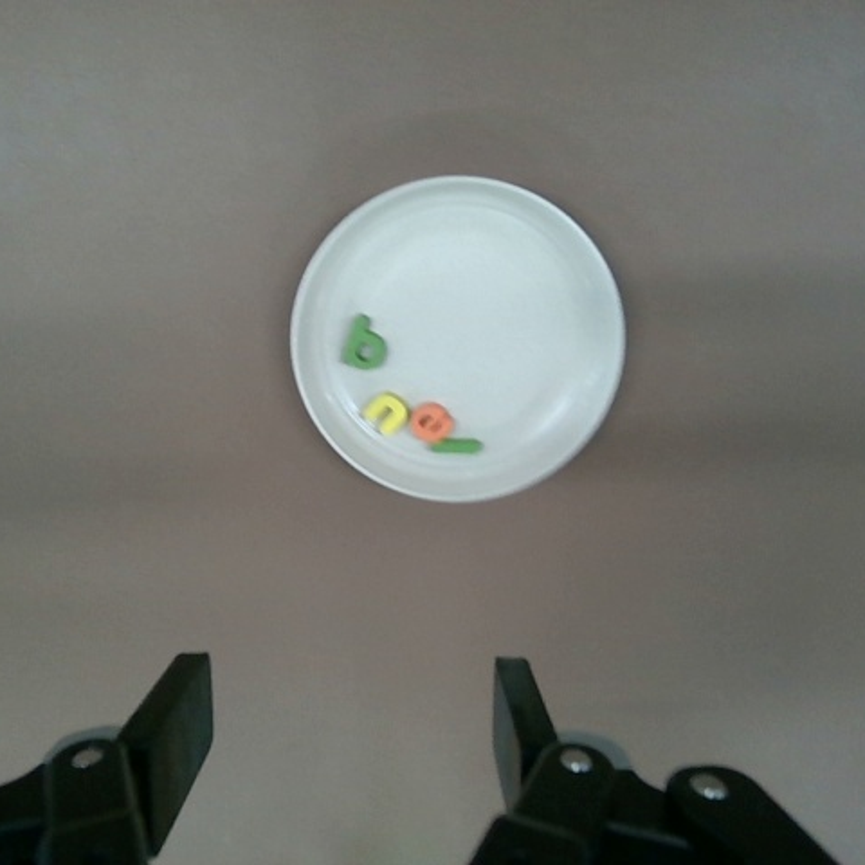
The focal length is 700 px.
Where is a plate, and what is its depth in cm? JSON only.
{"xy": [460, 334], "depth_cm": 43.8}
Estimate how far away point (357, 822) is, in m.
0.580
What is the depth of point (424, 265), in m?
0.425
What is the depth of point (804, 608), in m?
0.489
